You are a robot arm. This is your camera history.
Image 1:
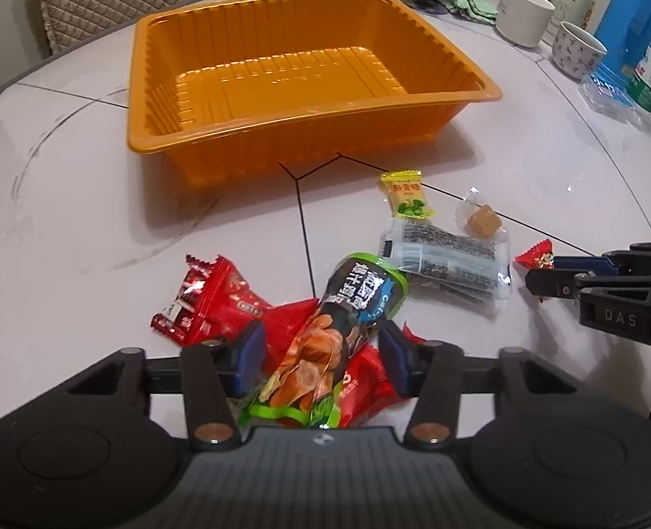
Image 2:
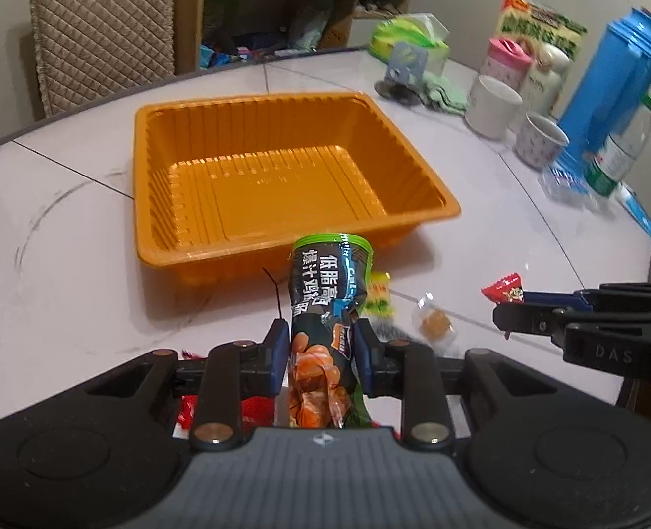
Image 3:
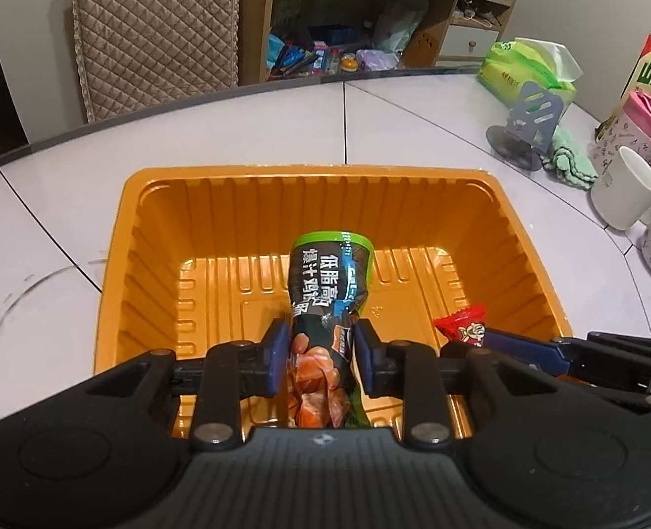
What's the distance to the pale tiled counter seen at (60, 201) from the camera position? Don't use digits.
Two hundred seventy millimetres
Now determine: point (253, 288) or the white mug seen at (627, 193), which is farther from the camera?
The white mug seen at (627, 193)
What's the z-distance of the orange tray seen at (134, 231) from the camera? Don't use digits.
One hundred ninety-six millimetres
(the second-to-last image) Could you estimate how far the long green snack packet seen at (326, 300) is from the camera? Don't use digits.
One hundred sixty-three millimetres
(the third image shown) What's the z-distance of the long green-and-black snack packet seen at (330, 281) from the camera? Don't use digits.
One hundred seventy-one millimetres
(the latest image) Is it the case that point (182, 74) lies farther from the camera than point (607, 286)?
Yes
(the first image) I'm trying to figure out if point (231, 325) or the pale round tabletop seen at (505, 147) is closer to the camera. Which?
Point (231, 325)
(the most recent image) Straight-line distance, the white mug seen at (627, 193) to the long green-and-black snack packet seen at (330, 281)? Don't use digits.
Four hundred thirteen millimetres
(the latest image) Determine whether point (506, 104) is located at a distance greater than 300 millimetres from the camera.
Yes
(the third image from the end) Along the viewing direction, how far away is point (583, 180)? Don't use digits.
Three hundred thirteen millimetres
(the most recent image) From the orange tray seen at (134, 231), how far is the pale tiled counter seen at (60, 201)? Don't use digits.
One hundred fifty-four millimetres
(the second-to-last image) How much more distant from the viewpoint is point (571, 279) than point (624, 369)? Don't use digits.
Two hundred seventy-six millimetres
